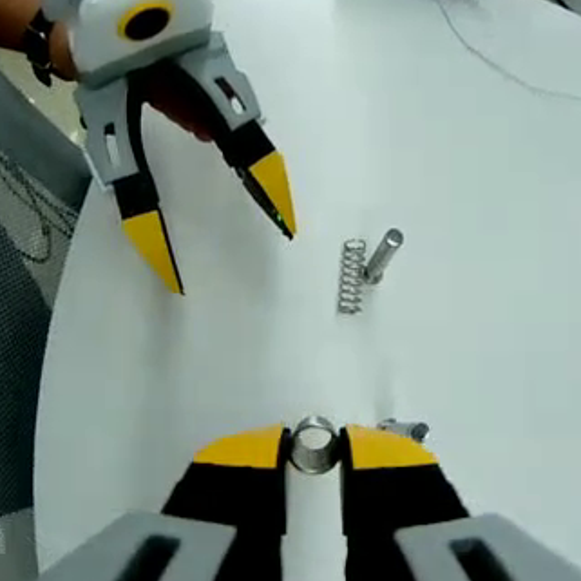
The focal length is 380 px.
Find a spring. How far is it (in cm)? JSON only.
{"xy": [352, 285], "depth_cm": 26.4}
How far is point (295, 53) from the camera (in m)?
0.374
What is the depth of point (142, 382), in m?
0.221
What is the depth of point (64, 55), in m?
0.182
